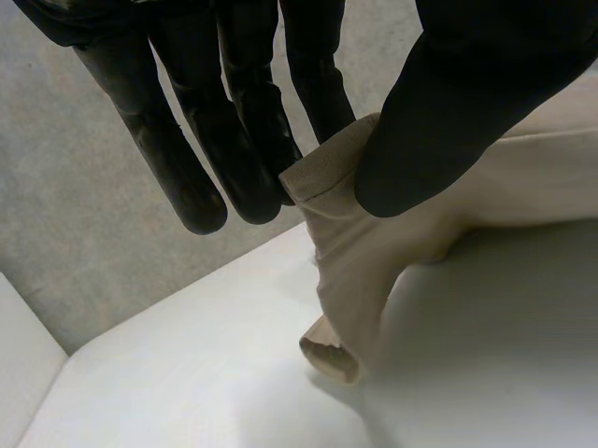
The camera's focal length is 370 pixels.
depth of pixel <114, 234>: 71.2 cm.
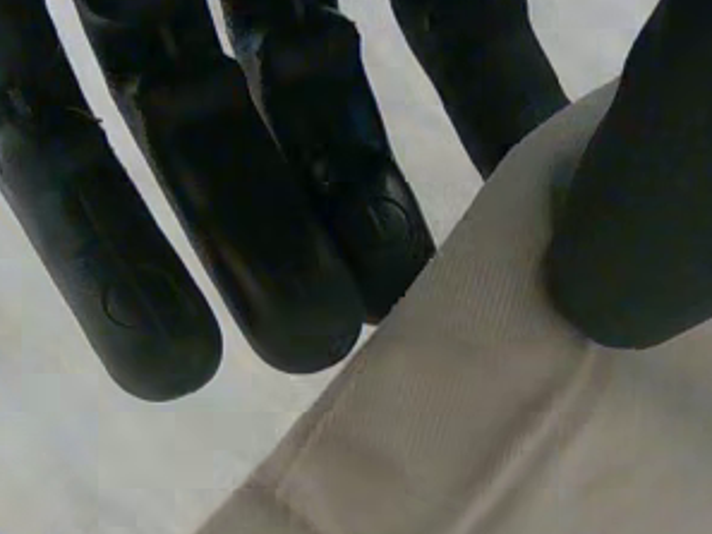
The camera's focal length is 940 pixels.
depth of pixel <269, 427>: 66.1 cm.
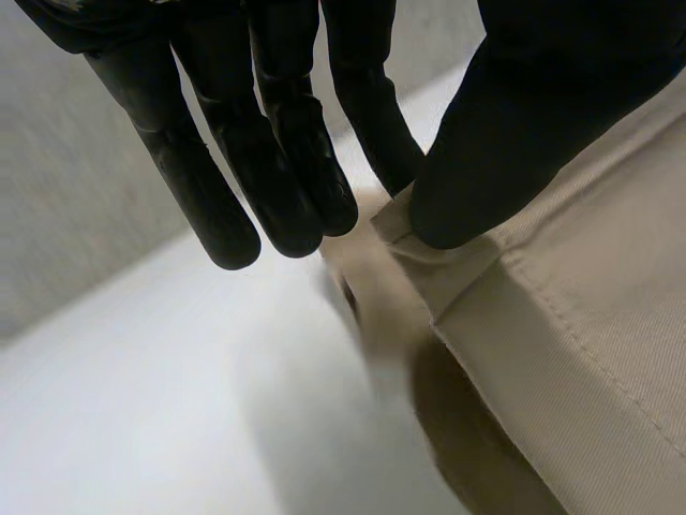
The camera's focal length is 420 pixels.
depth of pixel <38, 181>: 59.1 cm.
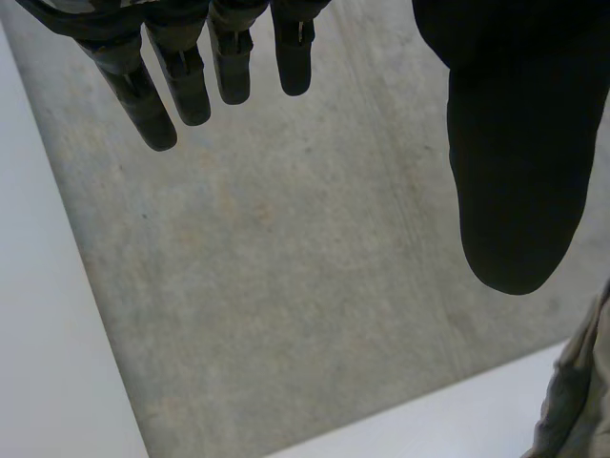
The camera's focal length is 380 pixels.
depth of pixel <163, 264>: 65.4 cm.
